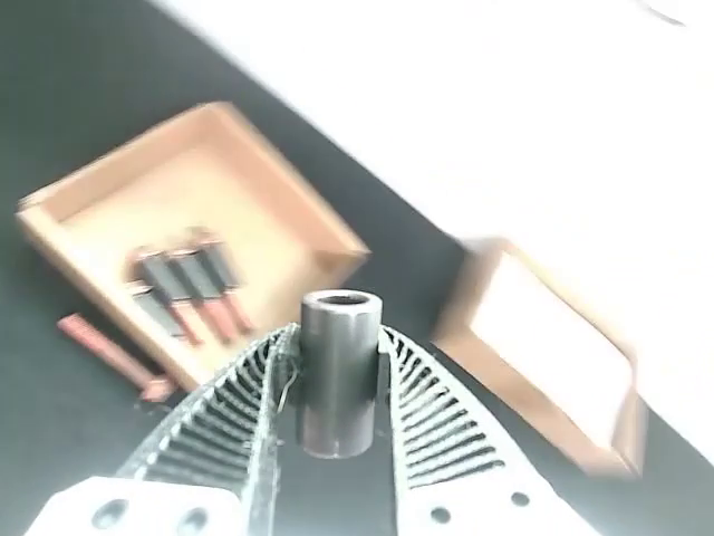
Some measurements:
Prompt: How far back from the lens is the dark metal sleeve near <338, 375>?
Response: The dark metal sleeve near <338, 375> sits about 4.8 inches away.

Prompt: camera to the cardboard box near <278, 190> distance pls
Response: It's 15.5 inches away.

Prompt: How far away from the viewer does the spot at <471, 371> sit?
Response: About 17.7 inches from the camera.

